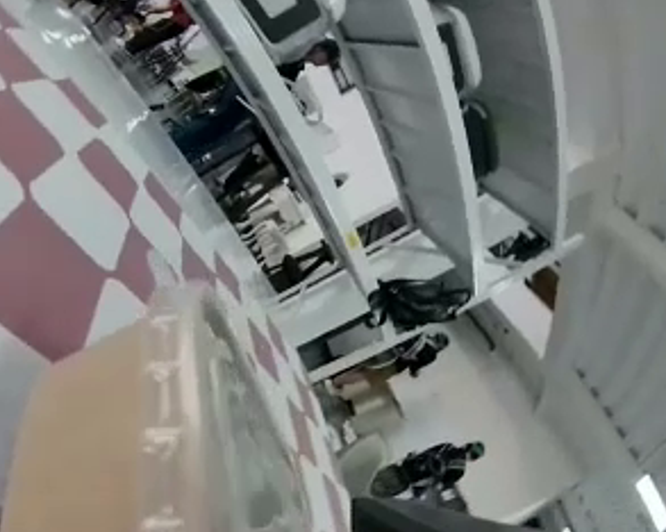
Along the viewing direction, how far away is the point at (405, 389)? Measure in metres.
5.17 m.
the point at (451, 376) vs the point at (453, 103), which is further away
The point at (451, 376).
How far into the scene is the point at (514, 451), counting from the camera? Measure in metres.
4.34 m.
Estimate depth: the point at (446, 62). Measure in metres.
0.97 m.
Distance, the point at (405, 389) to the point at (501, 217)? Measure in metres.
3.79 m.
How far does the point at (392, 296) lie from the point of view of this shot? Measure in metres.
1.41 m.
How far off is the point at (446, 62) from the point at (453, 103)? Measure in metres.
0.12 m.
